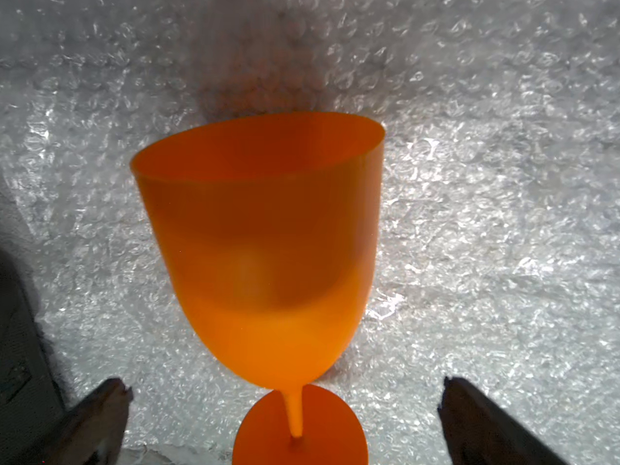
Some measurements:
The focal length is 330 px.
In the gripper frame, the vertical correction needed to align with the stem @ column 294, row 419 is 7 cm down.
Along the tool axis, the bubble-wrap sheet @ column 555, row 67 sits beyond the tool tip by 8 cm.
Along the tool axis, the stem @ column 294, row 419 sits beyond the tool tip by 4 cm.
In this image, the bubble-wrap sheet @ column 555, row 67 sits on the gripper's right.
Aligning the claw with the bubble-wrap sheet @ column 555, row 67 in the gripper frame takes 11 cm to the right and 8 cm up.
